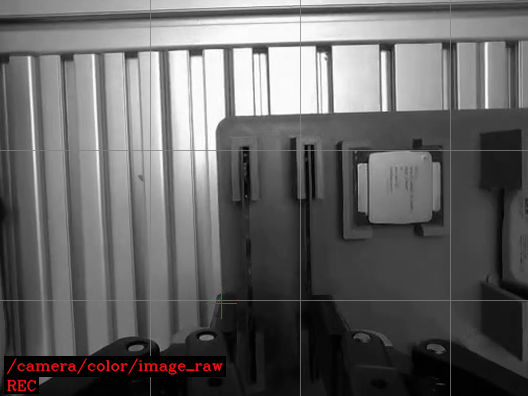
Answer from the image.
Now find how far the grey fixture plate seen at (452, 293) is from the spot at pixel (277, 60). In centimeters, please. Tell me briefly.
approx 18.2 centimetres
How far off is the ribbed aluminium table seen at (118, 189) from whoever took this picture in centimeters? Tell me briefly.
I'd say 25.4 centimetres.
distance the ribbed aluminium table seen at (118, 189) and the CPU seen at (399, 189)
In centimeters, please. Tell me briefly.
About 17.0 centimetres, straight-line.
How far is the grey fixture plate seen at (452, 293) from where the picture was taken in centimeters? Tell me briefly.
Somewhere near 26.3 centimetres.
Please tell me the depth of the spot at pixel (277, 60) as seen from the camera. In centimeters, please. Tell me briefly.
Roughly 25.3 centimetres from the viewpoint.
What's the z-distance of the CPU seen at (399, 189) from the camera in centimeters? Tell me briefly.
Around 24.2 centimetres.
